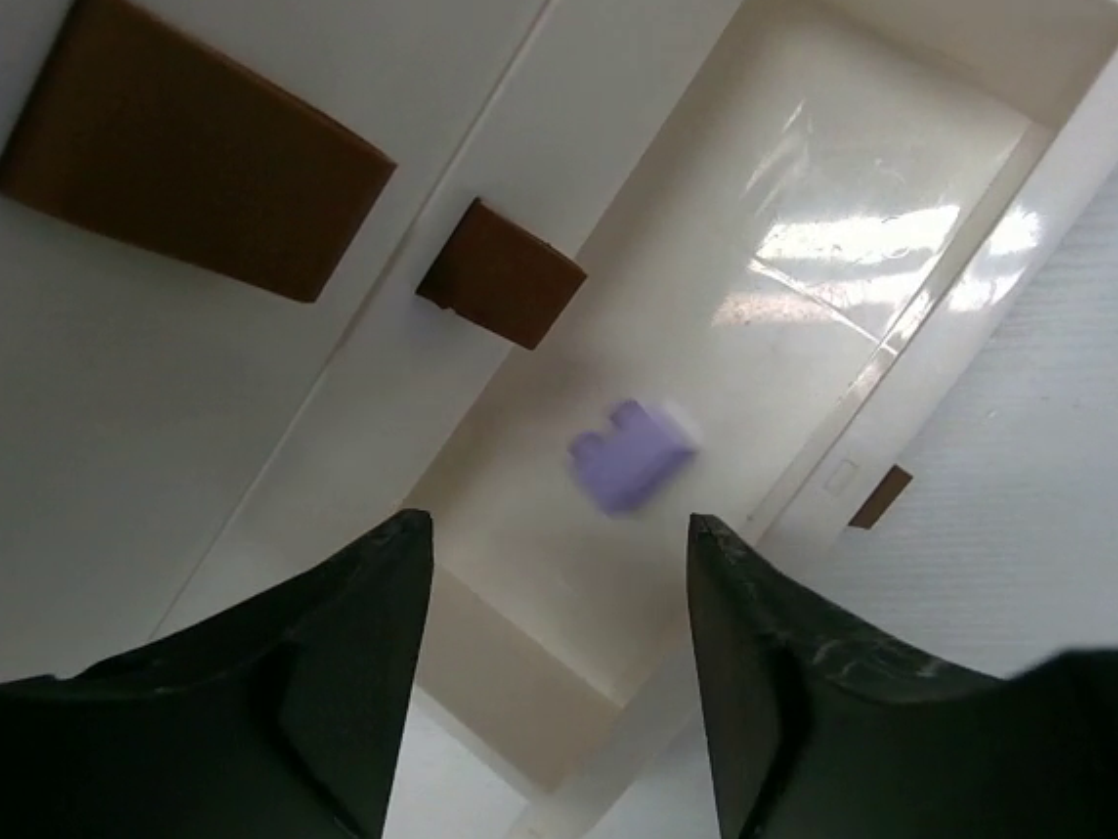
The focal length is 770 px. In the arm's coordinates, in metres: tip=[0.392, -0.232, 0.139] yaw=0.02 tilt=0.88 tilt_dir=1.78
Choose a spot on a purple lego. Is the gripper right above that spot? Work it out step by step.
Purple lego: at (622, 466)
Where the gripper would land: (648, 483)
Offset right in the image ≈ -0.010 m
Offset up in the image ≈ 0.006 m
Image right, in the arm's axes = (cos(yaw), sin(yaw)) = (cos(0.02), sin(0.02)) = (1.000, 0.020)
Image up, in the arm's axes = (-sin(yaw), cos(yaw)) = (-0.020, 1.000)
Move = offset right × image right + offset up × image up = -0.010 × (1.000, 0.020) + 0.006 × (-0.020, 1.000) = (-0.010, 0.006) m
Goal = tip + move = (0.392, -0.232) + (-0.010, 0.006) = (0.382, -0.226) m
Length of the move = √((-0.010)² + 0.006²) = 0.012 m
Lined up (within 0.02 m)? 0.012 < 0.02, so yes
